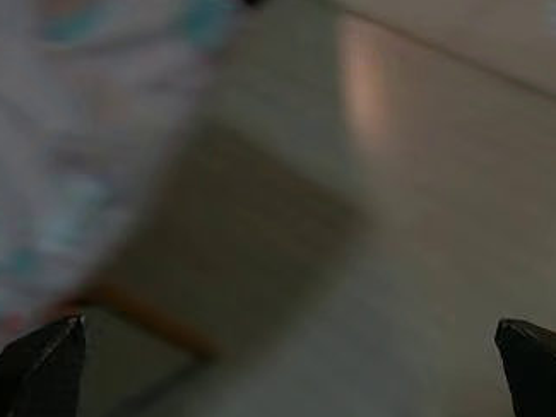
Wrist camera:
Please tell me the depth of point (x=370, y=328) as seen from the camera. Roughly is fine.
~84 cm
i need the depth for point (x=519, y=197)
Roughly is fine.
~93 cm
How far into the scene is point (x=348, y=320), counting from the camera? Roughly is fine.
~86 cm
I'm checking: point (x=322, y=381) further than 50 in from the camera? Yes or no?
No
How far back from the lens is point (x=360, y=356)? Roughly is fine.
~83 cm
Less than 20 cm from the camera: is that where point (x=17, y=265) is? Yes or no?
No
